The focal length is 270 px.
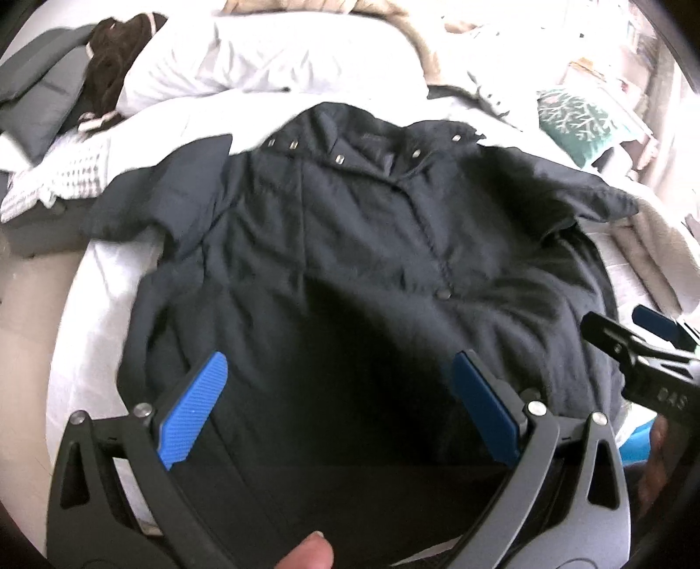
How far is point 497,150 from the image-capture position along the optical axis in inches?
13.79

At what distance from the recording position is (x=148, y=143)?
0.368 metres

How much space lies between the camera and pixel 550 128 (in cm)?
55.0

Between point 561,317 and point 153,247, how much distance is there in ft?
1.402

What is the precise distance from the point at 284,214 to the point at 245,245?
0.199ft

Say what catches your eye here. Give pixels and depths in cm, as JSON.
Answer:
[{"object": "spread black coat", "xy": [372, 262], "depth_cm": 28.4}]

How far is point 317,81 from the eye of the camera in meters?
0.435

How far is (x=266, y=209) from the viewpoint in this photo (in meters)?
0.305

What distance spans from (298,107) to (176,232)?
14.94 inches

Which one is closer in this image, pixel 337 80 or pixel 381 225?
pixel 381 225

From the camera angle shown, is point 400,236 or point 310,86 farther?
point 310,86

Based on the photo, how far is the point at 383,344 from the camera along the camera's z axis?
162 millimetres

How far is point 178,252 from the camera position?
235 mm

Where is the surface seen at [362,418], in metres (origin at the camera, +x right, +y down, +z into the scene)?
(0.013, 0.085, 0.153)

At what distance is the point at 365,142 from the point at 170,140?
35.9 centimetres

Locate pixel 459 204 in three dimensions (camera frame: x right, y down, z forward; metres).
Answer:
(0.164, -0.109, 0.344)

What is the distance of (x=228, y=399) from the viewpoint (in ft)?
0.511
